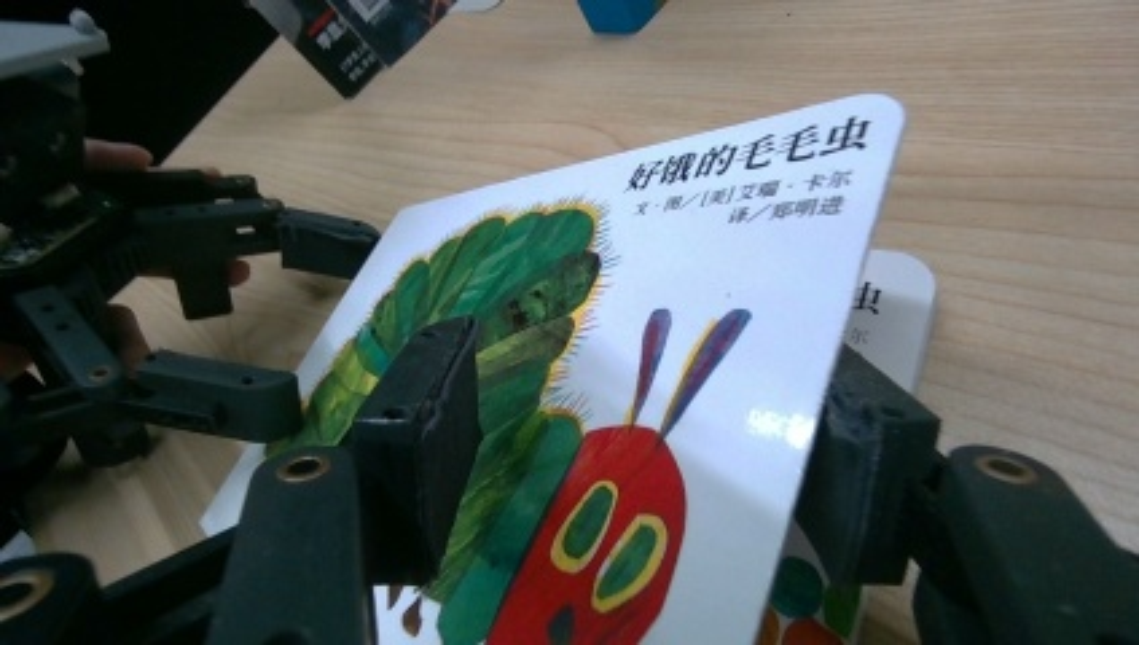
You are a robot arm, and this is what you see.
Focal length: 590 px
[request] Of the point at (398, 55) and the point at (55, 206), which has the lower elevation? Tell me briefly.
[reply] It's the point at (398, 55).
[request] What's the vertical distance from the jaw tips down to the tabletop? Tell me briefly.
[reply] I'd estimate 40 mm.
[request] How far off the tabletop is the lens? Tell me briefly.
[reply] The camera is at 130 mm.
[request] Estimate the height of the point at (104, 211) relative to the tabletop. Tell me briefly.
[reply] Its height is 78 mm.
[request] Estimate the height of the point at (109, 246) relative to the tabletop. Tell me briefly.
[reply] Its height is 71 mm.
